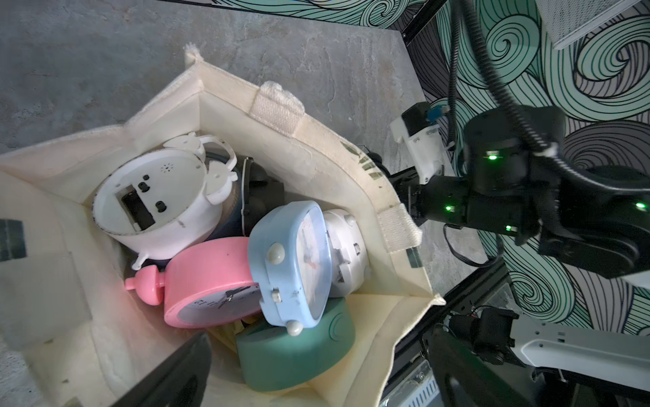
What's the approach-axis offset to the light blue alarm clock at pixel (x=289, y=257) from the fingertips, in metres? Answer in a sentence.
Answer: In the gripper's forward direction, the gap from the tips to the light blue alarm clock at pixel (x=289, y=257) measures 0.07 metres.
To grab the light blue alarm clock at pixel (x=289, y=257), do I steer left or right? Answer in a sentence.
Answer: To line up with the light blue alarm clock at pixel (x=289, y=257), the gripper must shift left.
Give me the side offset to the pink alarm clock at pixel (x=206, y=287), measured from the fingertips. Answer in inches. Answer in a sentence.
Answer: With respect to the gripper tips, the lateral displacement of the pink alarm clock at pixel (x=206, y=287) is 3 inches to the left.
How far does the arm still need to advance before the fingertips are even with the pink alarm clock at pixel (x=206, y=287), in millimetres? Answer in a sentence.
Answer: Moving straight along its axis, the tool tip reaches the level of the pink alarm clock at pixel (x=206, y=287) after 69 millimetres.
